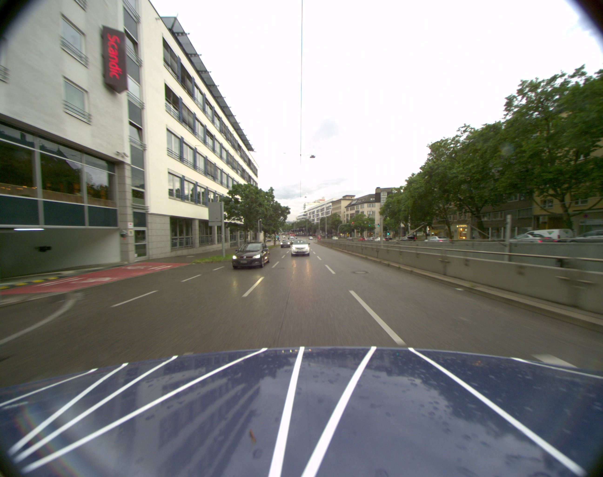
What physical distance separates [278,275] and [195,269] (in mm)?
5545

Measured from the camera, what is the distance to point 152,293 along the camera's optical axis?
695 centimetres

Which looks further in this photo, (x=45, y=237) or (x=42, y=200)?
(x=45, y=237)

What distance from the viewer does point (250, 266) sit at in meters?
11.2

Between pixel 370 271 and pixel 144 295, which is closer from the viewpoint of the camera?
pixel 144 295

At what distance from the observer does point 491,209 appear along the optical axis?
40547mm

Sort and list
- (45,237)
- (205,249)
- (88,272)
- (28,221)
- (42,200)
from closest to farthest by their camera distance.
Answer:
(28,221) < (42,200) < (88,272) < (45,237) < (205,249)

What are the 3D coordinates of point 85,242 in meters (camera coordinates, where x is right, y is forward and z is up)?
(-13.77, 13.39, -0.09)

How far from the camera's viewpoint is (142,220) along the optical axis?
47.7ft

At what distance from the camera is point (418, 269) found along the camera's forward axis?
903 cm

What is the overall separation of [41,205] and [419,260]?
16.6m

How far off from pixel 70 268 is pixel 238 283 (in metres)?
13.3

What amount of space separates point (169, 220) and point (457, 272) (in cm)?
1933

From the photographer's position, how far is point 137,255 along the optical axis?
1506 centimetres

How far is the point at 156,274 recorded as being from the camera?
1050 centimetres

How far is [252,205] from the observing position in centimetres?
1920

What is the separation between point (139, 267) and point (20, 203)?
5388mm

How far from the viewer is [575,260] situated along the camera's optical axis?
35.1 ft

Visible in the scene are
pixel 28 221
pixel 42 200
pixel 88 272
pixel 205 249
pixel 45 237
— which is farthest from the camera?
pixel 205 249

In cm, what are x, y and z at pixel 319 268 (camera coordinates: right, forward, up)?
(94, 1165, -153)

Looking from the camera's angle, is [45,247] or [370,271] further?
[45,247]

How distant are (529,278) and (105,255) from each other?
64.2 ft

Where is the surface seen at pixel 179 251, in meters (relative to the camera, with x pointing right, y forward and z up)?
(-10.98, 18.95, -0.97)
